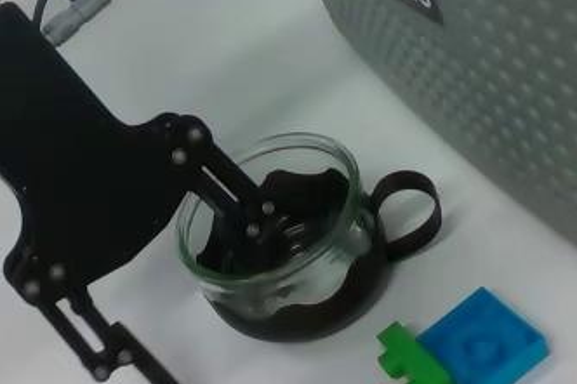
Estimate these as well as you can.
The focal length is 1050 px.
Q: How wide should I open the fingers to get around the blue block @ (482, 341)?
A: 3.0 centimetres
